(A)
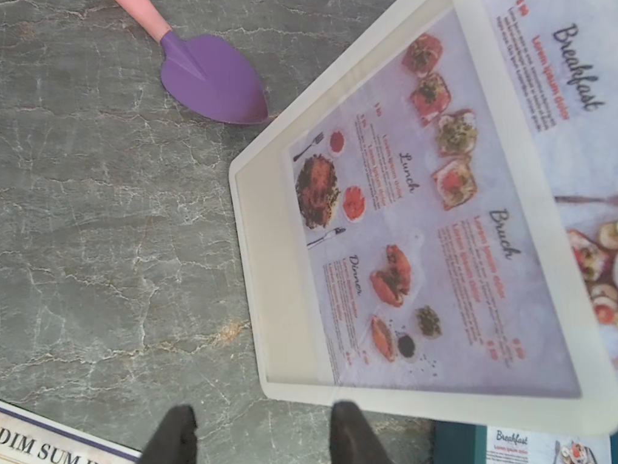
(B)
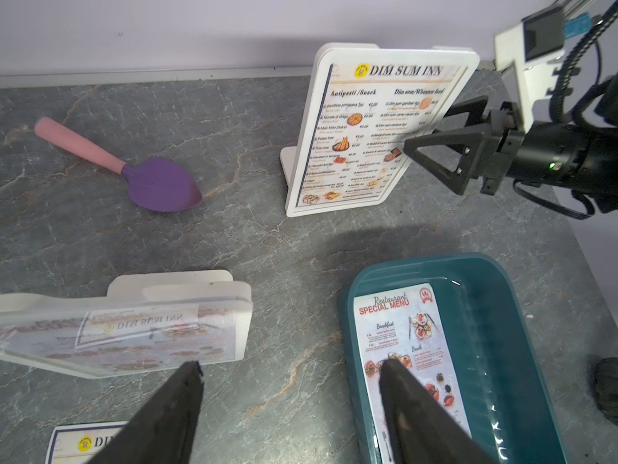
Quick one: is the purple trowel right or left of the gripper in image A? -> left
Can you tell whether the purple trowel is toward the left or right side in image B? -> left
